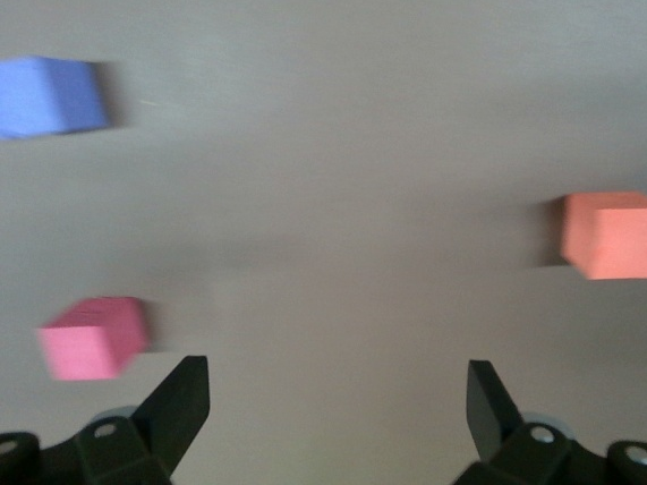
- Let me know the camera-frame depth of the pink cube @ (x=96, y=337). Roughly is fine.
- 413 millimetres from the camera.
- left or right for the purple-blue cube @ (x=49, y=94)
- It's left for the purple-blue cube @ (x=49, y=94).
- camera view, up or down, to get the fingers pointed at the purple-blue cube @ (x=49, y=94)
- The gripper should go up.
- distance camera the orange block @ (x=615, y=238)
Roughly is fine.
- Approximately 360 millimetres.
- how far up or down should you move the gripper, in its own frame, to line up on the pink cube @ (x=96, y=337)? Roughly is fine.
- Move the gripper 72 millimetres down.
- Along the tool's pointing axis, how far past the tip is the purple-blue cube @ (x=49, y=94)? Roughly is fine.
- About 198 millimetres.
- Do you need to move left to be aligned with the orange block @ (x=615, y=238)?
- no
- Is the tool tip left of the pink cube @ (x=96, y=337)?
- no
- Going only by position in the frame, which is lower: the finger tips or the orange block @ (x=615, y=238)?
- The finger tips are lower in the frame.
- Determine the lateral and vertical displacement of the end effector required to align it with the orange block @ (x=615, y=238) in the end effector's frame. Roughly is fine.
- It's 216 millimetres right and 28 millimetres up.
